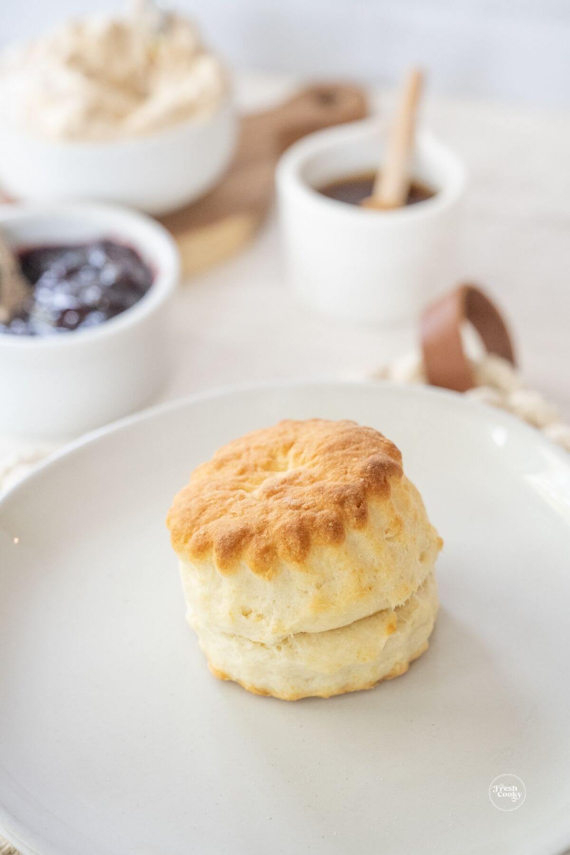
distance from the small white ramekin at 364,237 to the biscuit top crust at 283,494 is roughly 15.3 centimeters
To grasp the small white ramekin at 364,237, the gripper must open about 7.3 centimeters.
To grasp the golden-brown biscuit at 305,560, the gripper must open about 6.2 centimeters.
